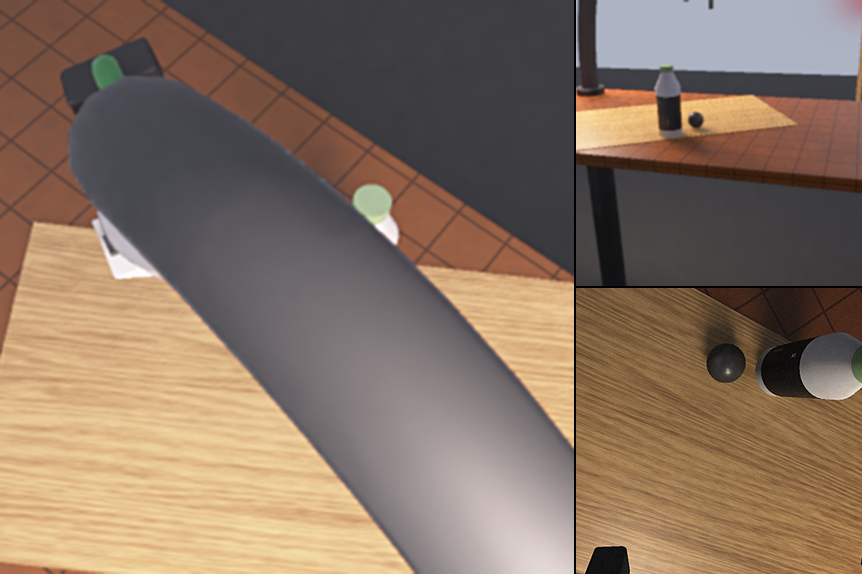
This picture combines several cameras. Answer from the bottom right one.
in-hand camera vertical offset from the gripper axis to the bottle at (825, 366) ... up by 12 millimeters
the bottle at (825, 366) horizontal side vs hand ... right
the bottle at (825, 366) depth along approach from fingertips ... 191 millimeters
the ball at (726, 363) distance from fingertips ... 258 millimeters
